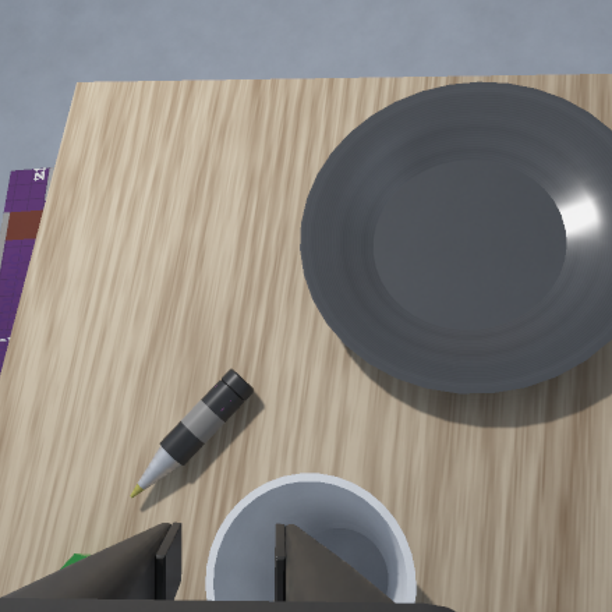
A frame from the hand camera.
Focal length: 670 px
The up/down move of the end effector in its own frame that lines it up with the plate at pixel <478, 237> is 10.1 cm up.
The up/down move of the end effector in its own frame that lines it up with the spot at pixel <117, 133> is 18.0 cm up.
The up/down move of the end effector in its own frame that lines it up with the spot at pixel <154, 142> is 17.2 cm up.
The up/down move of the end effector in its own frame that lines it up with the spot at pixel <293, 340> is 4.4 cm up.
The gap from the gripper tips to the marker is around 21.0 cm.
